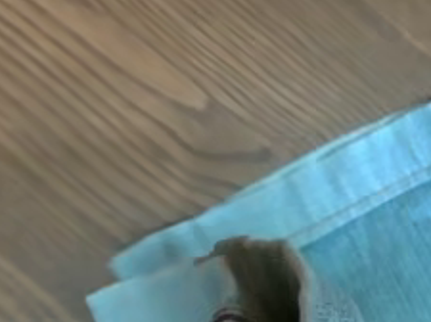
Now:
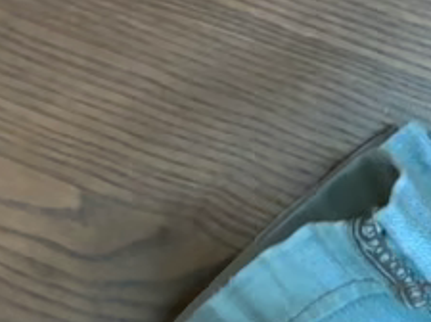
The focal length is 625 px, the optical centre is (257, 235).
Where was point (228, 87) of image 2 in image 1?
[350, 62]
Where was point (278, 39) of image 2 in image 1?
[397, 42]
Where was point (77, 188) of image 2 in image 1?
[206, 95]
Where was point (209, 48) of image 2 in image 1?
[344, 29]
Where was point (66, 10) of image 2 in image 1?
out of view
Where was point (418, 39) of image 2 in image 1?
out of view
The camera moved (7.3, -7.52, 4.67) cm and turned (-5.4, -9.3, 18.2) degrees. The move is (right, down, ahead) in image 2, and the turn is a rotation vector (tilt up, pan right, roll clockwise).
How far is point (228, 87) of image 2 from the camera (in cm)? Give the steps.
In image 1: (350, 62)
Lens distortion: small
Corrected for the turn = (350, 62) rotated by (5.4, 9.3, -18.2) degrees = (387, -48)
Disparity in x = 387 − 228 = 159 px
Pixels from centre = 387 − 257 = 130 px
Depth = (focal length × move right − pixels from centre × move ahead) / disparity = (625 × 7.3 − 130 × 4.67) / 159 = (4562.5 − 607.1) / 159 = 3955.4 / 159 = 24.9 cm
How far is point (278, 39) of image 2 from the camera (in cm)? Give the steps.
In image 1: (397, 42)
Lens distortion: small
Corrected for the turn = (397, 42) rotated by (5.4, 9.3, -18.2) degrees = (430, -88)
Disparity in x = 430 − 278 = 152 px
Pixels from centre = 430 − 257 = 173 px
Depth = (focal length × move right − pixels from centre × move ahead) / disparity = (625 × 7.3 − 173 × 4.67) / 152 = (4562.5 − 807.91) / 152 = 3754.59 / 152 = 24.7 cm
